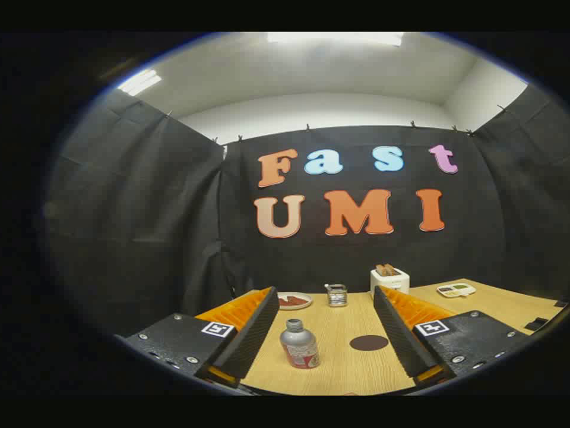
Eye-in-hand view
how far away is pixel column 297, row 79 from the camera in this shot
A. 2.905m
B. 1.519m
B
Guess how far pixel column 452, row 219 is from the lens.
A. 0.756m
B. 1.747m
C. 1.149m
A
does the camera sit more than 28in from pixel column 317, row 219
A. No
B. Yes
B
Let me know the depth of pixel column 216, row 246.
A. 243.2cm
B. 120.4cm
B
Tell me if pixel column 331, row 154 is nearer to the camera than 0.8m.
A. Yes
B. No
B
